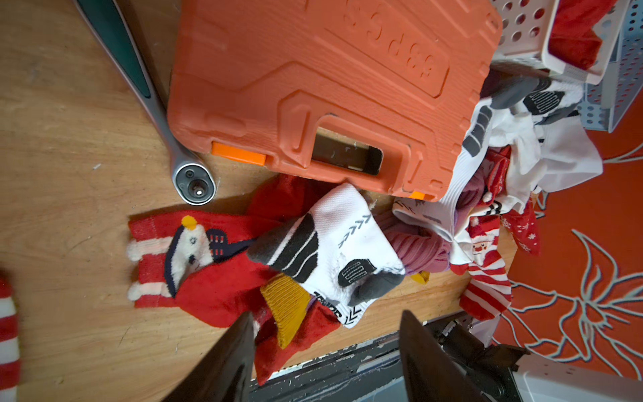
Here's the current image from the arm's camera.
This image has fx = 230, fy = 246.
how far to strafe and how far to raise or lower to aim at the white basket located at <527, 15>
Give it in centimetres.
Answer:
20.8 right; 13.7 up
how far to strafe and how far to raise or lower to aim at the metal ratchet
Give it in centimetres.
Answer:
9.8 left; 2.1 up
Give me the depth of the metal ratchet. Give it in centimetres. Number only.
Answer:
16.7
